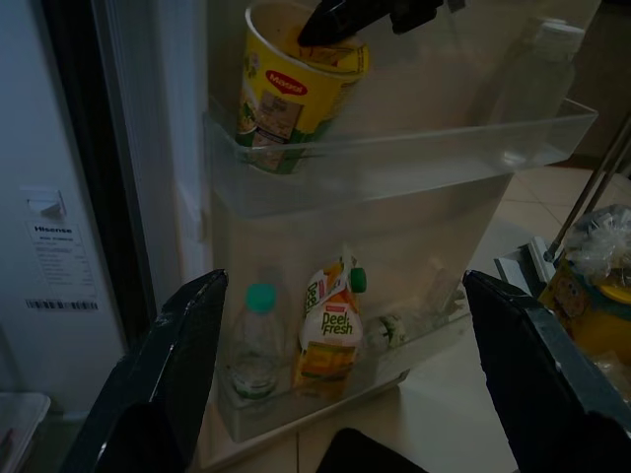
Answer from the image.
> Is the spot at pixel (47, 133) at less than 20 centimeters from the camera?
No
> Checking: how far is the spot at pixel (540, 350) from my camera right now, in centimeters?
7.6
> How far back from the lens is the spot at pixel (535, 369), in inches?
3.0
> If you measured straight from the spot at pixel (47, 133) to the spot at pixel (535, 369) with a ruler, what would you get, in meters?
0.346
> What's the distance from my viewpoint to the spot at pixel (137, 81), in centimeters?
28.1
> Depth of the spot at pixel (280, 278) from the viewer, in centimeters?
45.3
